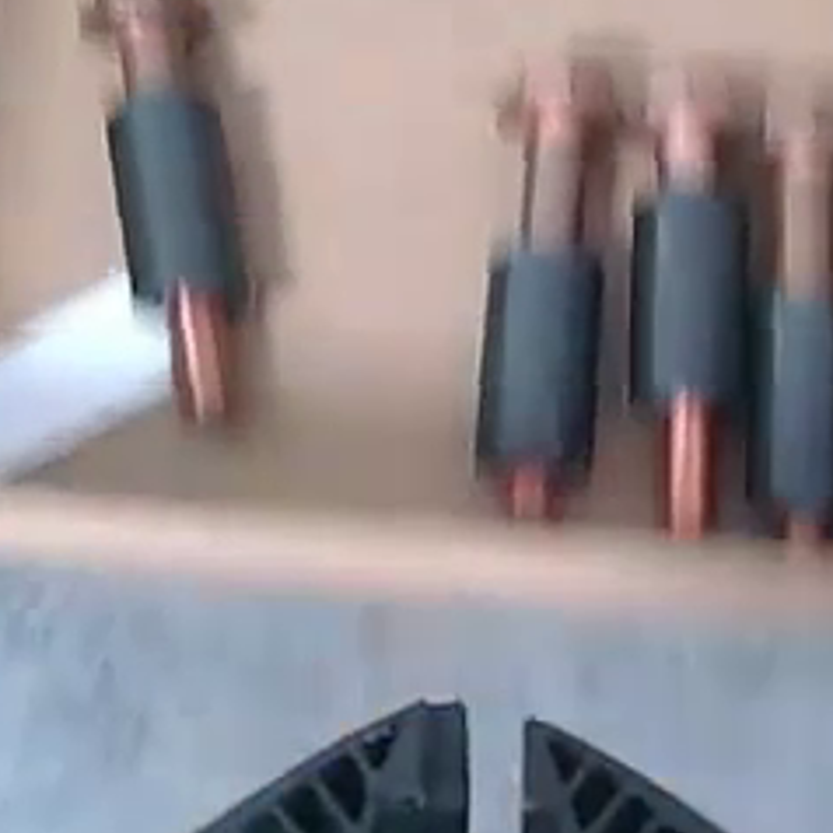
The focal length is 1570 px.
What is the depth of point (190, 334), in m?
0.24
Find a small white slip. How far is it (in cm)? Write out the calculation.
Pixel: (22, 393)
Opposite edges: (5, 342), (63, 458)
Size in pixels = √((63 − 5)² + (458 − 342)²) = 130 px
Actual size ≈ 2.1 cm
Depth = focal length × actual size ÷ size in pixels = 1570 × 2.1 ÷ 130 = 25.4 cm
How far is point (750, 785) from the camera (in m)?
0.24
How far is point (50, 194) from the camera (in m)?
0.26
